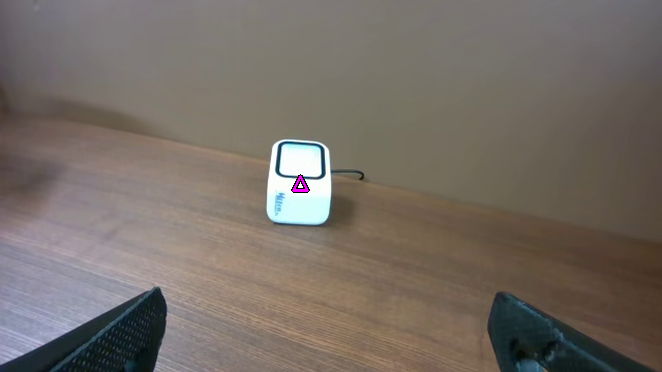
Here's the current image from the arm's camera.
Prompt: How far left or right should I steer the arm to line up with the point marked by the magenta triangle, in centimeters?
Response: Left by 4.0 cm.

